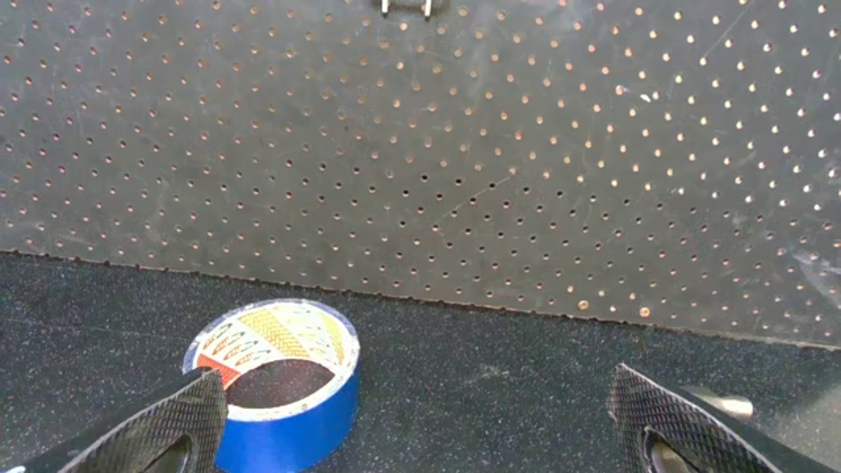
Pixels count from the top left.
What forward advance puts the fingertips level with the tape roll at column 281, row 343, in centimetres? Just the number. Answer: 14.2
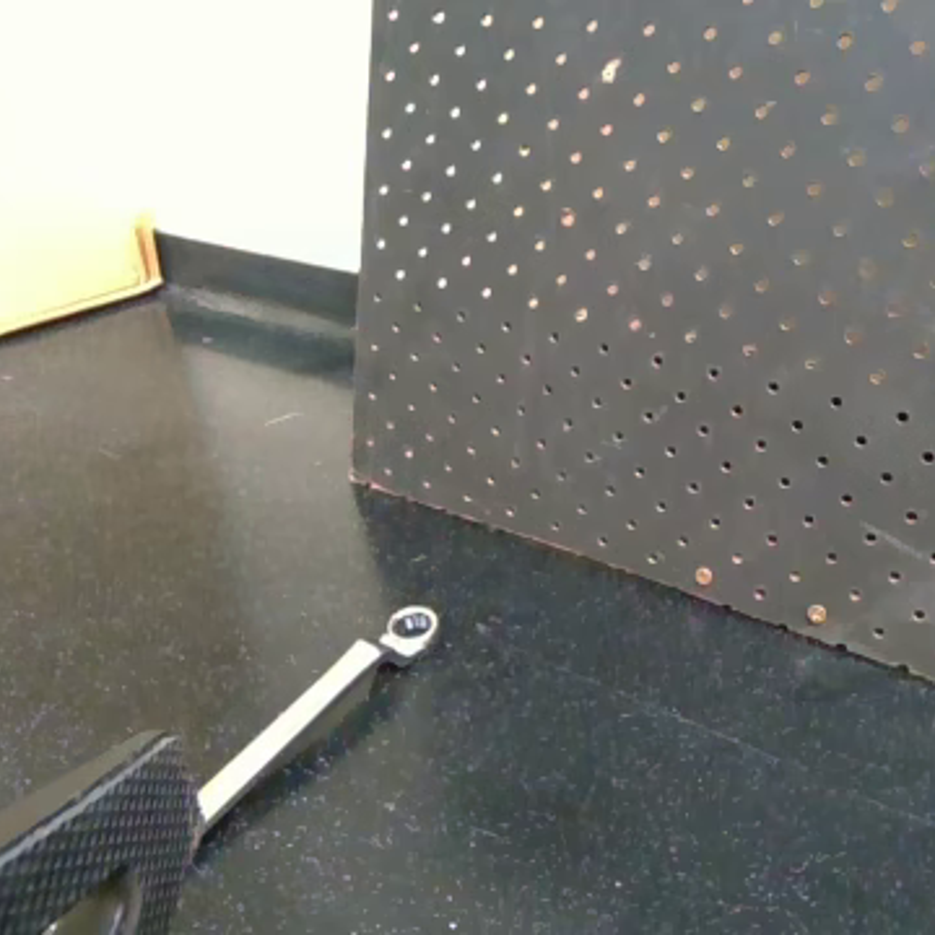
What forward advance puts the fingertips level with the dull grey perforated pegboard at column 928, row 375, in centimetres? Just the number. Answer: 23.8
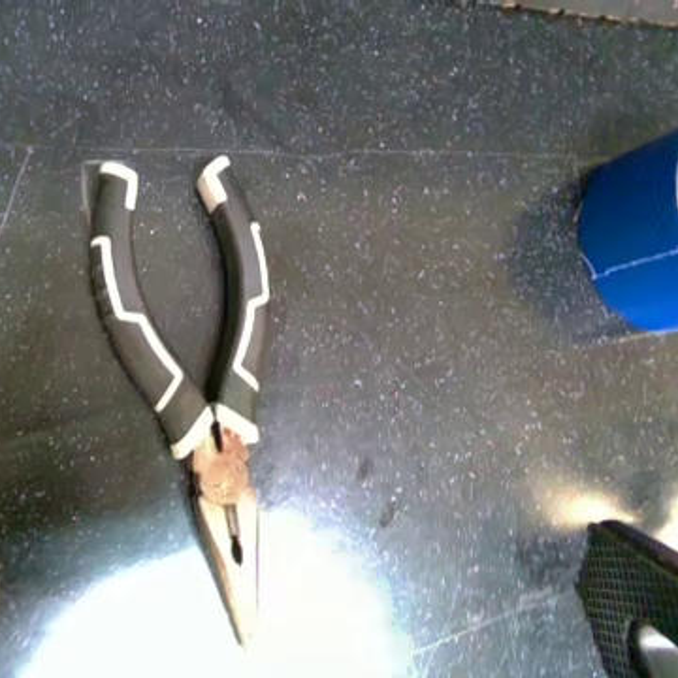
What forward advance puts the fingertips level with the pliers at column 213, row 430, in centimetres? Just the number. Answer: 9.1
